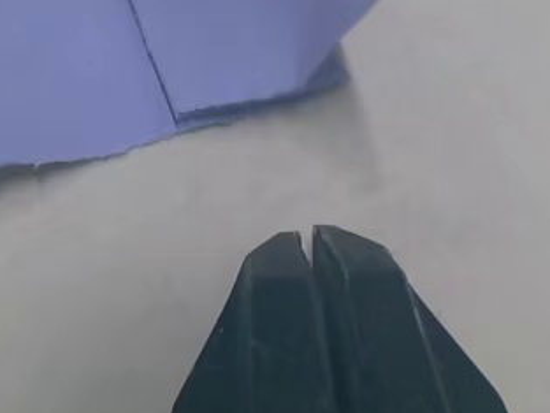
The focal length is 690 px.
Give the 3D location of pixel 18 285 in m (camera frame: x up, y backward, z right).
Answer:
(-0.012, -0.105, -0.039)

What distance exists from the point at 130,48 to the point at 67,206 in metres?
0.03

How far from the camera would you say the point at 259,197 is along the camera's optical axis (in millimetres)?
120

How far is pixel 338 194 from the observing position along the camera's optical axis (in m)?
0.13

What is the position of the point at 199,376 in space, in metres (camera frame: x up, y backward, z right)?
(-0.017, -0.069, -0.007)

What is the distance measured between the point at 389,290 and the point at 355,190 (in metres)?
0.05

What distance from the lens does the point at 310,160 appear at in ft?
0.41

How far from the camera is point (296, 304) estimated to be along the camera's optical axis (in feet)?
0.24

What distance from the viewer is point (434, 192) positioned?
0.439ft

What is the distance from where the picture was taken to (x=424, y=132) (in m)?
0.14

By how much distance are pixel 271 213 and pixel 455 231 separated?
0.04 metres

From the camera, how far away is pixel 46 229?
0.11 metres

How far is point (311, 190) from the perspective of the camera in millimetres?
124

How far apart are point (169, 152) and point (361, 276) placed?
5.3 centimetres

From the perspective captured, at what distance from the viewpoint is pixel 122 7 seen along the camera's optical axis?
0.400 feet

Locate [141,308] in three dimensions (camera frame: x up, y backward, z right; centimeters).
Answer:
(-1.6, -10.9, -2.1)
